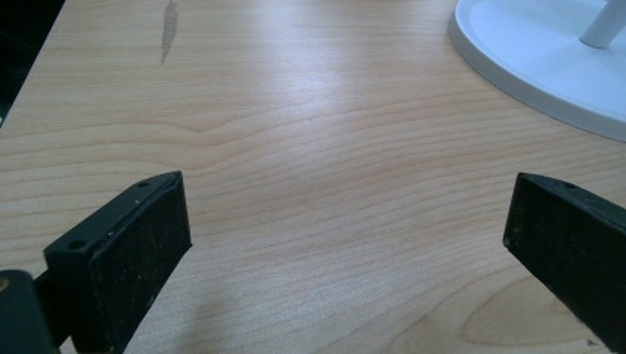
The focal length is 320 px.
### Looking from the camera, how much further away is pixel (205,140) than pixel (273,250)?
3 centimeters

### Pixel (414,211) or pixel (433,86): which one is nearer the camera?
pixel (414,211)

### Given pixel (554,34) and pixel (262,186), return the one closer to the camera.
pixel (262,186)

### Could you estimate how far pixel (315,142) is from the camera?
16 centimeters

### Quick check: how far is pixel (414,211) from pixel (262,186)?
7 centimeters

